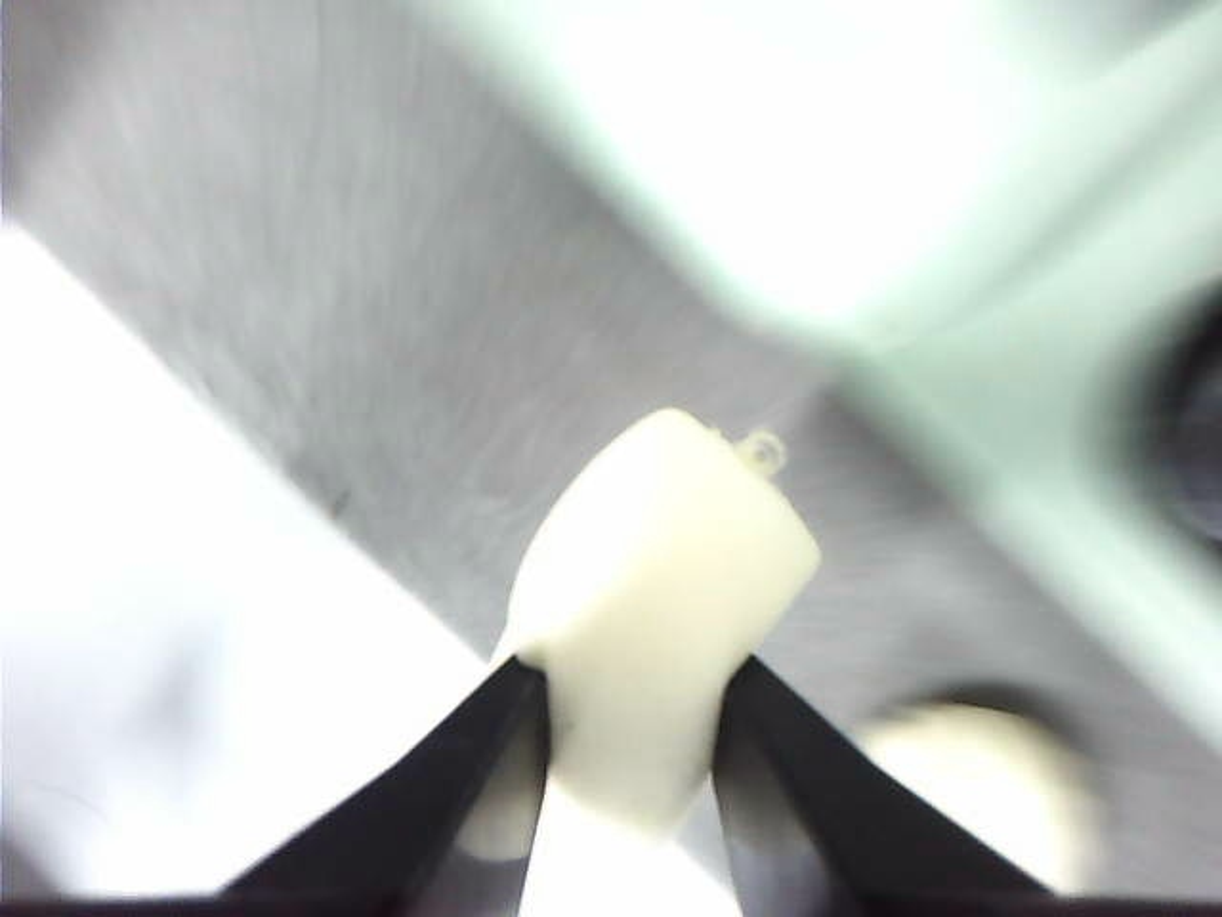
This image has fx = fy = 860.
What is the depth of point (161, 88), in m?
0.24
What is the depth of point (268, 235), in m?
0.24
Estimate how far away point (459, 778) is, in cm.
8.3
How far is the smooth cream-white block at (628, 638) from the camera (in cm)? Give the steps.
Real size ≈ 4.9 cm
Opposite edges: (553, 780), (733, 443)
Apparent size = √((733 - 553)² + (780 - 443)²) = 382 px
Depth = focal length · real size / apparent size = 860 · 4.9 / 382 = 11.0 cm
